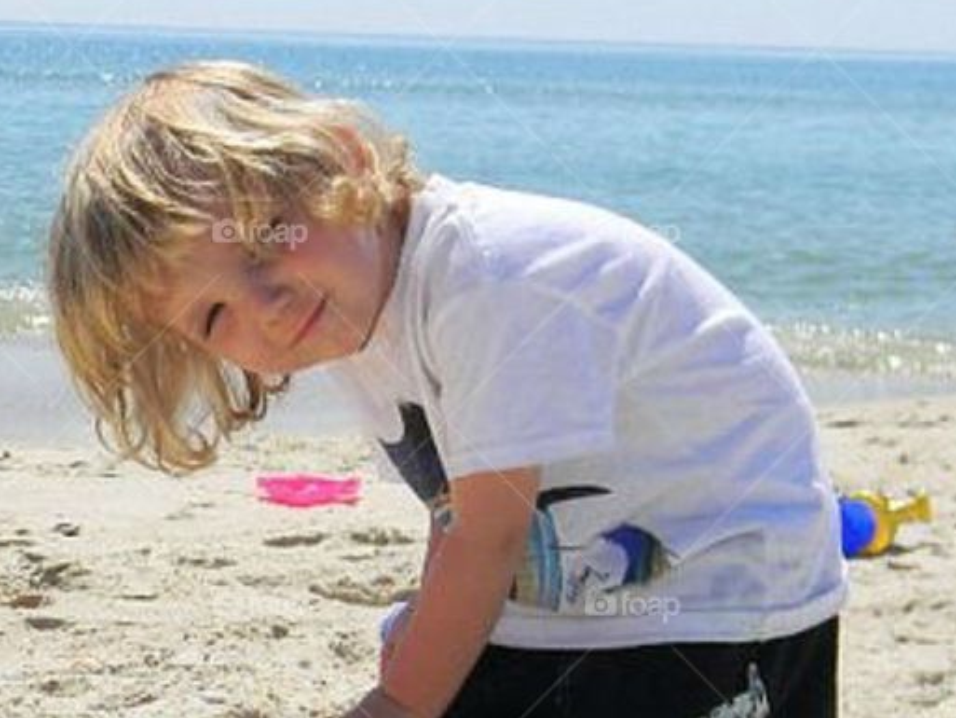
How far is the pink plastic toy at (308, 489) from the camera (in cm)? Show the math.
Edge pixels: (255, 491), (360, 491)
Physical size ≈ 24.0 cm
Size in the image = 360 - 255 = 105 px
Focal length ≈ 2230 px
Depth = focal length * physical size / size in the image = 2230 * 24.0 / 105 = 509.7 cm
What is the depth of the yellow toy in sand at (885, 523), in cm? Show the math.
Edge pixels: (840, 517), (931, 517)
Physical size ≈ 18.7 cm
Size in the image = 931 - 840 = 91 px
Depth = focal length * physical size / size in the image = 2230 * 18.7 / 91 = 458.3 cm
